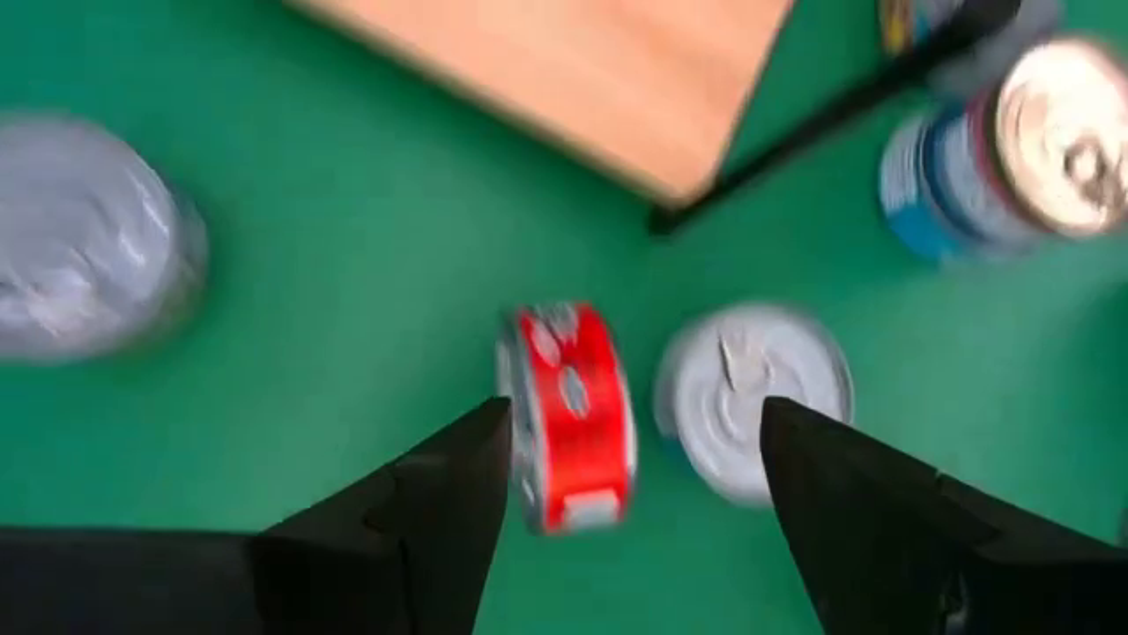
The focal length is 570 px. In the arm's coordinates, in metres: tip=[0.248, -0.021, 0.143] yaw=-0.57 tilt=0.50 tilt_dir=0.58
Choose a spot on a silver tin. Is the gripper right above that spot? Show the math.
Silver tin: at (753, 353)
Spot straight below the gripper: (551, 407)
Offset right in the image ≈ 0.104 m
Offset up in the image ≈ 0.021 m
Image right, in the arm's axes = (cos(yaw), sin(yaw)) = (cos(-0.57), sin(-0.57)) = (0.842, -0.540)
Image up, in the arm's axes = (-sin(yaw), cos(yaw)) = (0.540, 0.842)
Move = offset right * image right + offset up * image up = 0.104 * (0.842, -0.540) + 0.021 * (0.540, 0.842) = (0.099, -0.038) m
Target = tip + move = (0.248, -0.021) + (0.099, -0.038) = (0.347, -0.059) m
Distance to move = sqrt(0.099^2 + (-0.038)^2) = 0.106 m
Lined up (within 0.02 m)? 0.106 >= 0.02, so no
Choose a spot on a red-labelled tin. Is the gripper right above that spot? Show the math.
Red-labelled tin: at (561, 380)
Spot straight below the gripper: (551, 407)
Offset right in the image ≈ 0.004 m
Offset up in the image ≈ 0.009 m
Image right, in the arm's axes = (cos(yaw), sin(yaw)) = (cos(-0.57), sin(-0.57)) = (0.842, -0.540)
Image up, in the arm's axes = (-sin(yaw), cos(yaw)) = (0.540, 0.842)
Move = offset right * image right + offset up * image up = 0.004 * (0.842, -0.540) + 0.009 * (0.540, 0.842) = (0.008, 0.005) m
Target = tip + move = (0.248, -0.021) + (0.008, 0.005) = (0.256, -0.016) m
Distance to move = sqrt(0.008^2 + 0.005^2) = 0.009 m
Lined up (within 0.02 m)? 0.009 < 0.02, so yes
